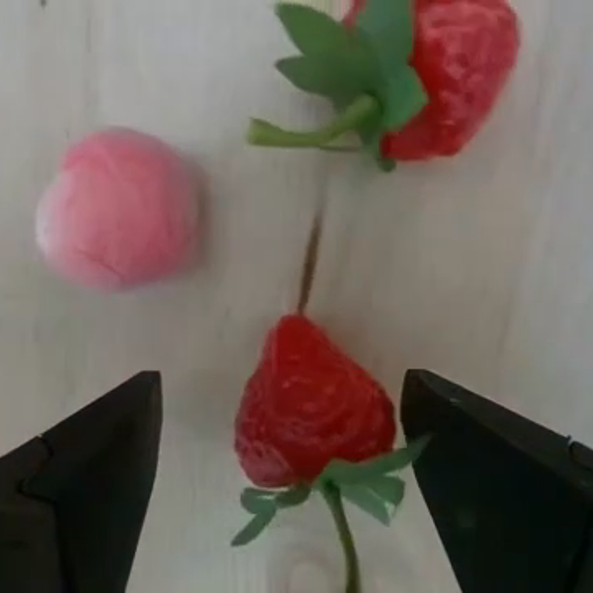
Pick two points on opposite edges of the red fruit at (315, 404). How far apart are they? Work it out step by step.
True size ≈ 2.7 cm
Edges: (249, 476), (355, 363)
Size in the image = √((355 − 249)² + (476 − 363)²) = 155 px
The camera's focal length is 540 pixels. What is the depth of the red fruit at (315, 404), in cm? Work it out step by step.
Distance from the camera = focal length × true size / size in the image = 540 × 2.7 / 155 = 9.4 cm
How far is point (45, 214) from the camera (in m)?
0.090
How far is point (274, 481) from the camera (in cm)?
9.1
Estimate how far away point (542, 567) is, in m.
0.058
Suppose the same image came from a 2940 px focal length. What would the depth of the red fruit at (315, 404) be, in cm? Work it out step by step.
Distance from the camera = focal length × true size / size in the image = 2940 × 2.7 / 155 = 51.2 cm
